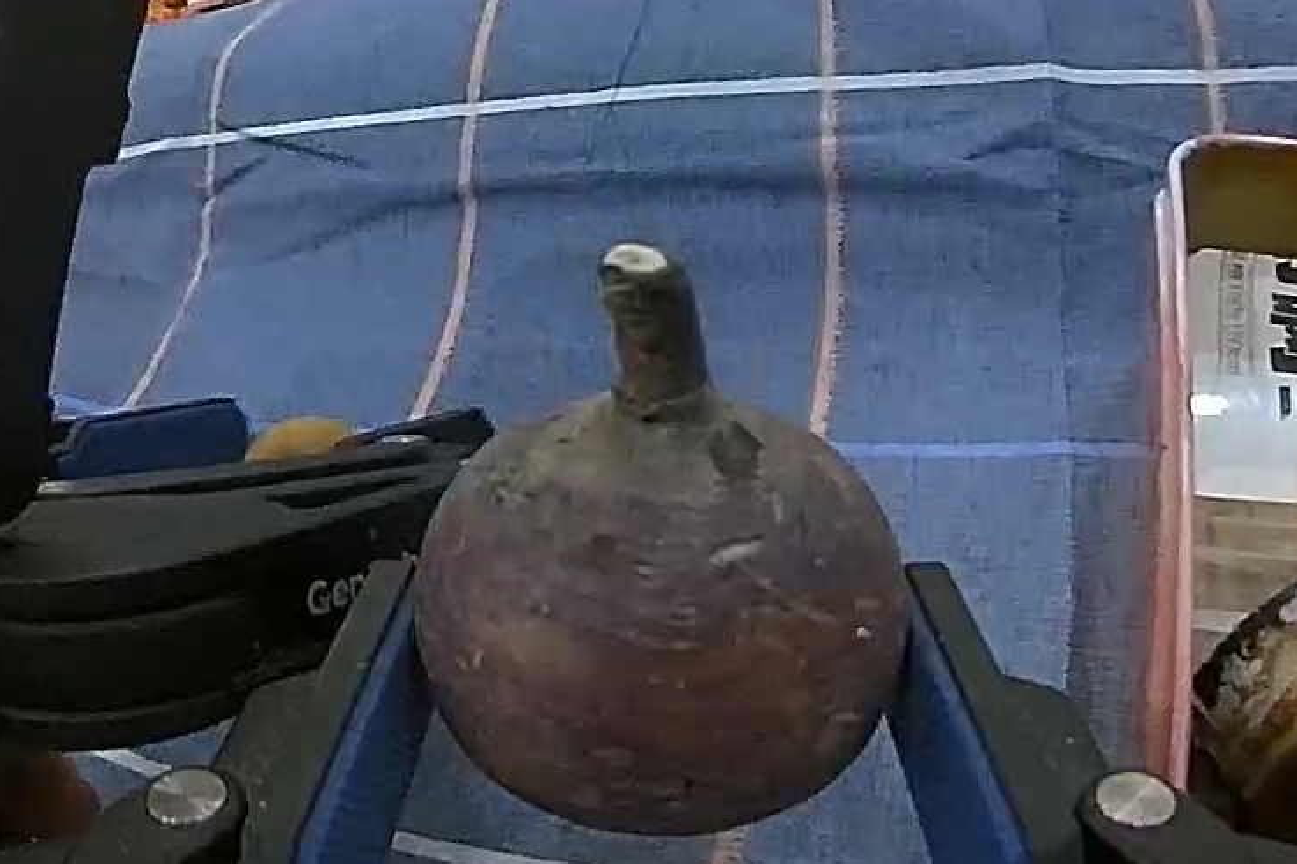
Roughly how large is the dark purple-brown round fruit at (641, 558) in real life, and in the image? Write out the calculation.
Real span: about 4.6 cm
Edge pixels: (481, 451), (878, 718)
Span in the image = sqrt((878 - 481)^2 + (718 - 451)^2) = 478 px
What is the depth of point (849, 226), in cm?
23.7
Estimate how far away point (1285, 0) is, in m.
0.213
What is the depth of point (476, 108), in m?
0.271
